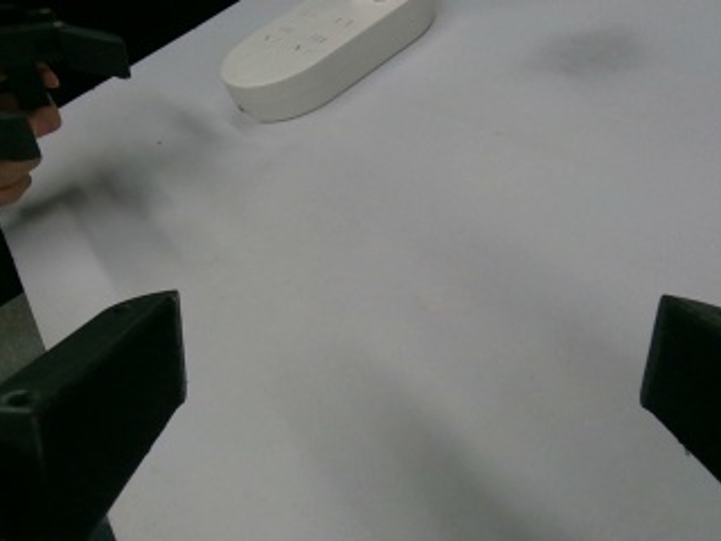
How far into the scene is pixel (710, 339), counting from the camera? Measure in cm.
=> 7.6 cm
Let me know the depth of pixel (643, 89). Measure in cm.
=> 25.7 cm
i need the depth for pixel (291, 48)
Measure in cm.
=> 35.1 cm
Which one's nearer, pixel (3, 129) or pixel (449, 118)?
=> pixel (3, 129)
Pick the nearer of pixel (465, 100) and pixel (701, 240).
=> pixel (701, 240)
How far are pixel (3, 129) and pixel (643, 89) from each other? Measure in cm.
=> 31.9 cm
